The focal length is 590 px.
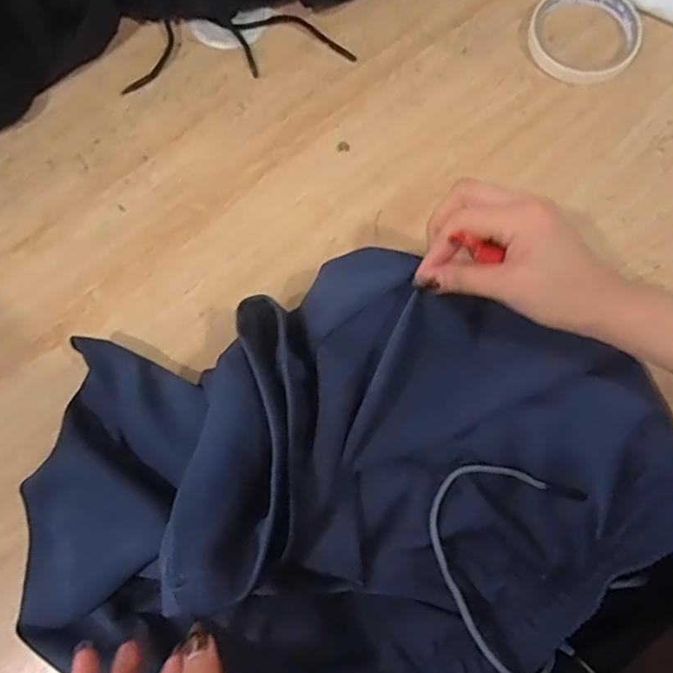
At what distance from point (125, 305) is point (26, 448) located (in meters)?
0.12

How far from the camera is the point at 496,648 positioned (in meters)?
0.34

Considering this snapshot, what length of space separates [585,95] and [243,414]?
14.70 inches

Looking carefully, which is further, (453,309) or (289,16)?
(289,16)

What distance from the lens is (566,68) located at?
0.48m

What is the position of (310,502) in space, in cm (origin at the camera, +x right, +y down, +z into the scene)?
(-1.5, 10.2, 35.4)

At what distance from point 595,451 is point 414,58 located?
1.134ft

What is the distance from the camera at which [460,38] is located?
1.677 ft

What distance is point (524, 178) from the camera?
46.0 cm

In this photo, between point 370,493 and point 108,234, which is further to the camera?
point 108,234

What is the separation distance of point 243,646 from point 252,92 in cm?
41.7

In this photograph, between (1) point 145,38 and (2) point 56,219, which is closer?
(2) point 56,219

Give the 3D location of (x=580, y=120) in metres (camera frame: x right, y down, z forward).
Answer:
(0.196, -0.171, 0.478)

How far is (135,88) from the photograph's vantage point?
0.51m

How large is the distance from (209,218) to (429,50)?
23.1cm

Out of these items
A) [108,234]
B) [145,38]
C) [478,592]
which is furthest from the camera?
[145,38]

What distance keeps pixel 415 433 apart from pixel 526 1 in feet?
1.27

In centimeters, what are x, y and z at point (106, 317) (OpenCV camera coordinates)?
(-17.0, -1.3, 44.5)

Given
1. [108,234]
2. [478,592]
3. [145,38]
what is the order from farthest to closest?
[145,38] → [108,234] → [478,592]

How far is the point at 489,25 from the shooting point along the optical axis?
1.691 ft

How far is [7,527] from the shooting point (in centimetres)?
40.0

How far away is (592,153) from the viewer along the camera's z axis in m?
0.47

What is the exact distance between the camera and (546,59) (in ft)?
1.60
